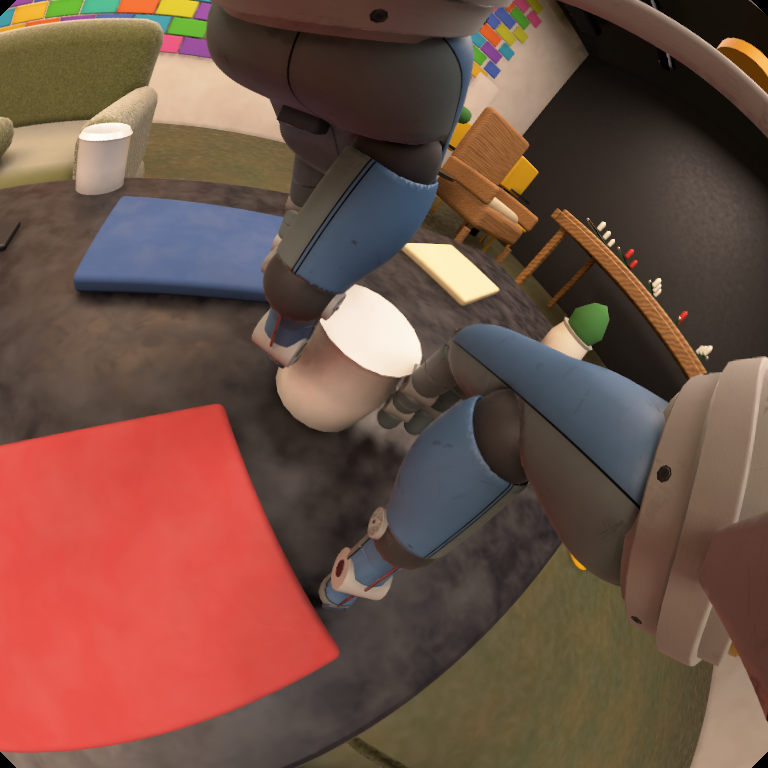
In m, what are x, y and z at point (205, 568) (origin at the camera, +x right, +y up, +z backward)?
(-0.115, -0.119, -0.160)

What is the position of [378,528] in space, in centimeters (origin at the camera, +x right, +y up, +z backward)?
(-0.3, -7.0, -14.4)

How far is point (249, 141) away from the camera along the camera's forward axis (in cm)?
218.2

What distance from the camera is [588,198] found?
312.2 cm

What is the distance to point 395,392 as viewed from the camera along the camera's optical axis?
0.282 metres

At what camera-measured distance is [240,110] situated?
2.052 meters

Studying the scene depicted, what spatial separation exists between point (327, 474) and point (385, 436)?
3.34 inches

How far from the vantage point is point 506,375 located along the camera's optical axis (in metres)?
0.120

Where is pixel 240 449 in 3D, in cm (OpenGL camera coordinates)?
(-12.2, -5.6, -25.0)

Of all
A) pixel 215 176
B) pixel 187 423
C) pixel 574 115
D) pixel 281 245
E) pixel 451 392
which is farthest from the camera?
pixel 574 115

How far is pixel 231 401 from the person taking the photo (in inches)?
10.69

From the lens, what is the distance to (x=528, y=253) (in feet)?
13.016

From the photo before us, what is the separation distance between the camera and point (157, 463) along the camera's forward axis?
183 millimetres

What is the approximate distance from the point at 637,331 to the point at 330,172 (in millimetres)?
4248

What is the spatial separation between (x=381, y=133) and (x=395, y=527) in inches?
6.23

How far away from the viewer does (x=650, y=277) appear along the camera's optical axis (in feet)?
9.000

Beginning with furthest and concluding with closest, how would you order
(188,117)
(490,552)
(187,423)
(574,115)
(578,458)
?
(574,115)
(188,117)
(490,552)
(187,423)
(578,458)

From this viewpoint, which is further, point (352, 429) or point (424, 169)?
point (352, 429)

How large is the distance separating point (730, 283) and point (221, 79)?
5.599 m

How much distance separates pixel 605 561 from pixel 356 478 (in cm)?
24.6

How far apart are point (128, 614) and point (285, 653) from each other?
0.104 metres

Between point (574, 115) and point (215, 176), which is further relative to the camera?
point (574, 115)

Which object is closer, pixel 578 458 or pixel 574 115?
pixel 578 458
